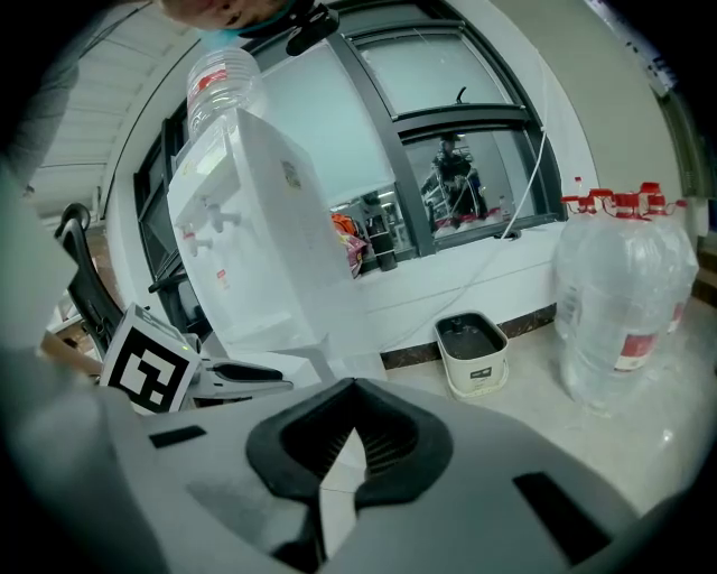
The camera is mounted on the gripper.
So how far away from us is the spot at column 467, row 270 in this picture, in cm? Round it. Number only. 51
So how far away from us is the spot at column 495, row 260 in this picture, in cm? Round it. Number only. 48
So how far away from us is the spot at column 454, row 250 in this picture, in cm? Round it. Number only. 69
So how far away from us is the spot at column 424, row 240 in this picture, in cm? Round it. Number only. 72
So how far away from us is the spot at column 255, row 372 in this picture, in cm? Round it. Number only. 20
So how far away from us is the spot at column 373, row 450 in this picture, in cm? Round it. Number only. 8
